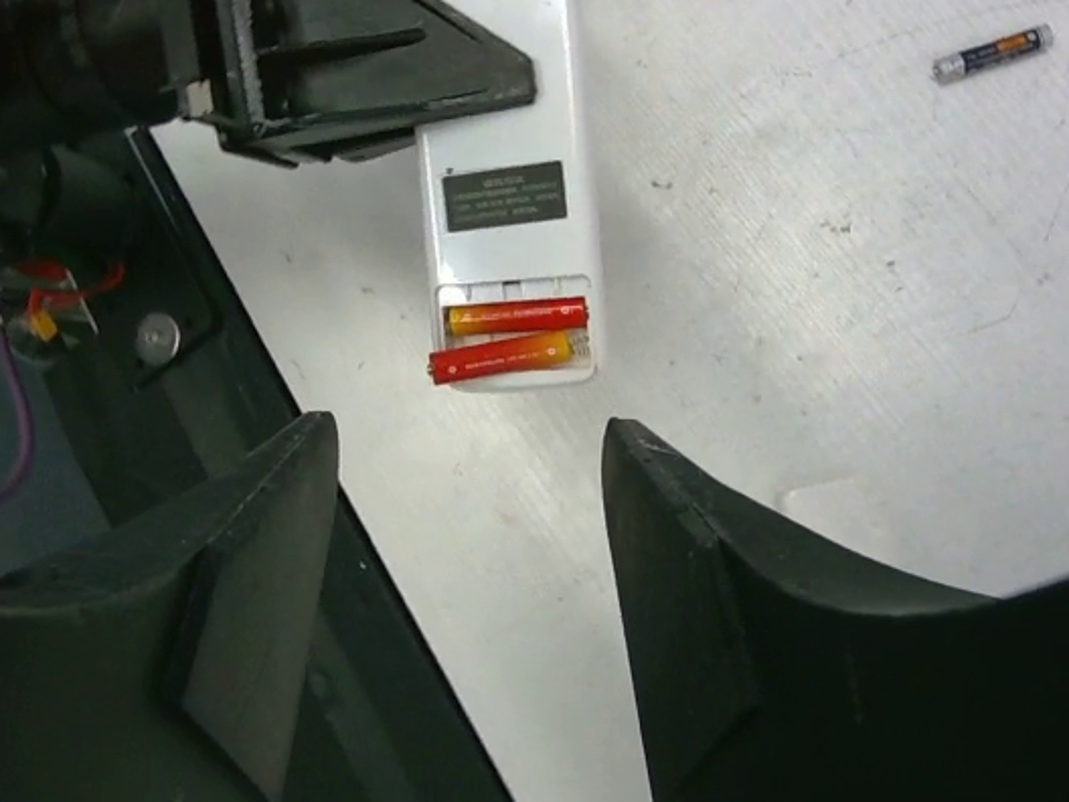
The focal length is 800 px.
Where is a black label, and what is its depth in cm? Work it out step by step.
Position in the image: (519, 195)
Edges: (447, 204), (563, 189)
Apparent span = √((563 - 447)² + (204 - 189)²) = 117 px
True span ≈ 3.5 cm
Depth = focal length · true span / apparent span = 800 · 3.5 / 117 = 23.9 cm
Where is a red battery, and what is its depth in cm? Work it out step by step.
Position in the image: (529, 353)
Edges: (429, 368), (571, 346)
Apparent span = √((571 - 429)² + (368 - 346)²) = 144 px
True span ≈ 4.3 cm
Depth = focal length · true span / apparent span = 800 · 4.3 / 144 = 23.9 cm
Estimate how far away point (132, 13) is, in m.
0.245
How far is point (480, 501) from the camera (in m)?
0.385
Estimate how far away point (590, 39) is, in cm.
39.0
